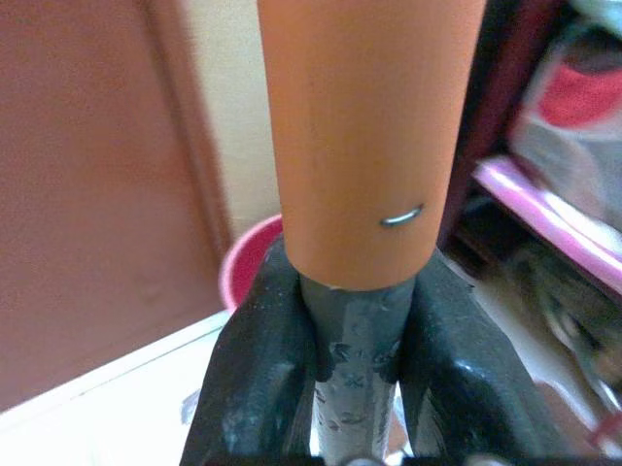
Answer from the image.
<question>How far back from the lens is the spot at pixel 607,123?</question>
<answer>approximately 21.6 inches</answer>
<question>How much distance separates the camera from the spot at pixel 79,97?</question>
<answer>approximately 18.2 inches</answer>
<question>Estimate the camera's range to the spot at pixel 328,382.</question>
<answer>approximately 3.1 inches</answer>
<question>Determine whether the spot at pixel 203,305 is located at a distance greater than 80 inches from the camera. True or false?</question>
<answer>false</answer>
